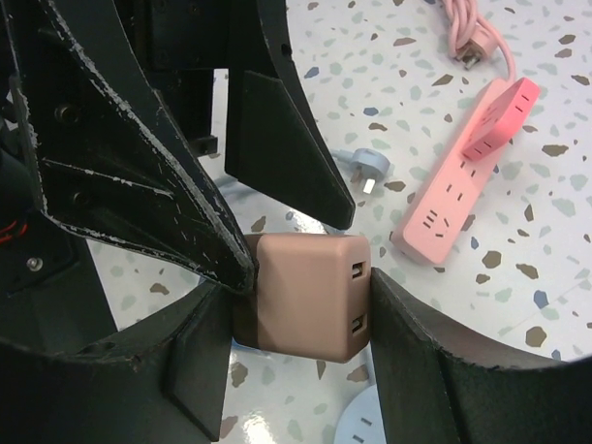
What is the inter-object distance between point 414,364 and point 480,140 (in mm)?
270

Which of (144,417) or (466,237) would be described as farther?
(466,237)

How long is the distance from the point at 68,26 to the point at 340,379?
29.0cm

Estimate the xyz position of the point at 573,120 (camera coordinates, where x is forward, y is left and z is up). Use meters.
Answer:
(0.381, -0.284, 0.104)

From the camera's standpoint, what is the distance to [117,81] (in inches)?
4.11

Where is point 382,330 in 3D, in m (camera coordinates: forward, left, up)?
(0.115, -0.026, -0.033)

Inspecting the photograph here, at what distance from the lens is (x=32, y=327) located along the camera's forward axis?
352mm

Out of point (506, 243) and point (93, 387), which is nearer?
point (93, 387)

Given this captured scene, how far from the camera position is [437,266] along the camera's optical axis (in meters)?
0.34

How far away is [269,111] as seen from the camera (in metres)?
0.17

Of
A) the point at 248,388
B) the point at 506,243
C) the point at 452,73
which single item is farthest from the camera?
the point at 452,73

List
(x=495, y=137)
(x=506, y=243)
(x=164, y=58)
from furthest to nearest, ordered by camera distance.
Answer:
(x=506, y=243) > (x=495, y=137) > (x=164, y=58)

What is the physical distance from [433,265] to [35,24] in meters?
0.30

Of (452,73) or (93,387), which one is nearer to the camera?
(93,387)

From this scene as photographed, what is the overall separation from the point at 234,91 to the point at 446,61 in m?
0.35

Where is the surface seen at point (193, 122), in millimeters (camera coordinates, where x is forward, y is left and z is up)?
(187, 50, 48)

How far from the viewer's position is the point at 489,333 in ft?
1.01

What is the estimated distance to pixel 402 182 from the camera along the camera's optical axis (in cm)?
37.5

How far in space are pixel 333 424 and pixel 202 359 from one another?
0.24m

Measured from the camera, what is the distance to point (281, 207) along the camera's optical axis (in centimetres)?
37.8

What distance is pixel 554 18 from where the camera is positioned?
1.447 ft

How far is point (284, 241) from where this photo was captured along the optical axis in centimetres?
12.5

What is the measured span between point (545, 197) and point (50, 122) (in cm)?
38.8
